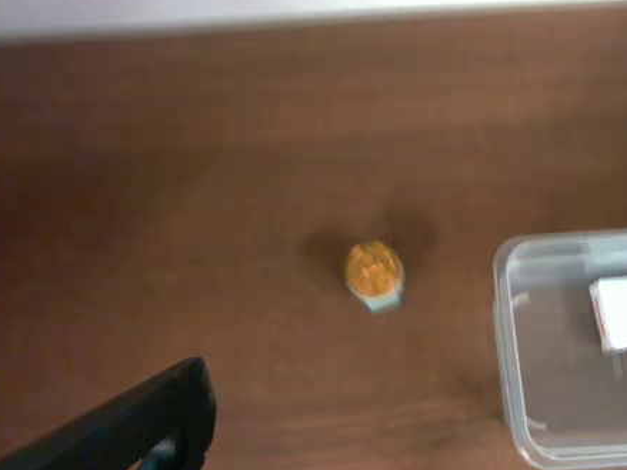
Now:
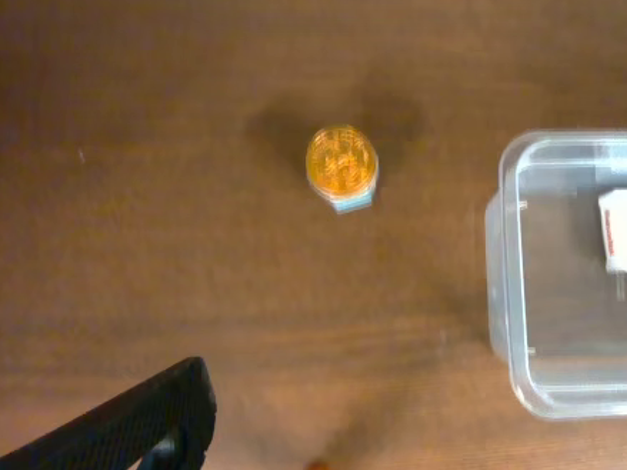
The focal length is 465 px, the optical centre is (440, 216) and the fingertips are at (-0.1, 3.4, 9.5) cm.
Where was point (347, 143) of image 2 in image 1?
[377, 254]
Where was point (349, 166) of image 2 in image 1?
[379, 273]
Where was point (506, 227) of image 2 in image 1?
[502, 316]
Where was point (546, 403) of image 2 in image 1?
[550, 460]
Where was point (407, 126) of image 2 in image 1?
[425, 238]
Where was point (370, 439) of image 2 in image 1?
out of view
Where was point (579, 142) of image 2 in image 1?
[555, 244]
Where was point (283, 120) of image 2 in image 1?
[327, 240]
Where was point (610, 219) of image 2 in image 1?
[600, 305]
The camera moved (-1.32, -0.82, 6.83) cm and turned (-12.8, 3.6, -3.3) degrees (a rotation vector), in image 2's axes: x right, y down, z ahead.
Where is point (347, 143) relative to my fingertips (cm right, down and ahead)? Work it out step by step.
In image 1: (377, 254)
Lens distortion: small
Without the rotation = (377, 254) rotated by (12.8, -3.6, 3.3) degrees = (347, 145)
Shift in y = 145 − 143 = 2 px, too small to triangulate
Depth by eye ≈ 26.3 cm
Right of the camera = (x − centre x) × depth / focal length = (347 − 440) × 26.3 / 465 = -5.3 cm
Down from the camera = (y − centre y) × depth / focal length = (143 − 216) × 26.3 / 465 = -4.1 cm
Offset = (right, down, depth) − fingertips = (-5.3, -4.1, 26.3) − (-0.1, 3.4, 9.5) = (-5.2, -7.5, 16.8) cm
Between the fingers? no
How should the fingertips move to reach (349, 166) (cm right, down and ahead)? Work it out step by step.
In image 1: (379, 273)
Lens distortion: small
Without the rotation = (379, 273) rotated by (12.8, -3.6, 3.3) degrees = (349, 164)
Shift in y = 164 − 166 = -2 px, too small to triangulate
Depth by eye ≈ 26.2 cm
Right of the camera = (x − centre x) × depth / focal length = (349 − 440) × 26.2 / 465 = -5.1 cm
Down from the camera = (y − centre y) × depth / focal length = (166 − 216) × 26.2 / 465 = -2.8 cm
Offset = (right, down, depth) − fingertips = (-5.1, -2.8, 26.2) − (-0.1, 3.4, 9.5) = (-5.0, -6.2, 16.7) cm
Between the fingers? no
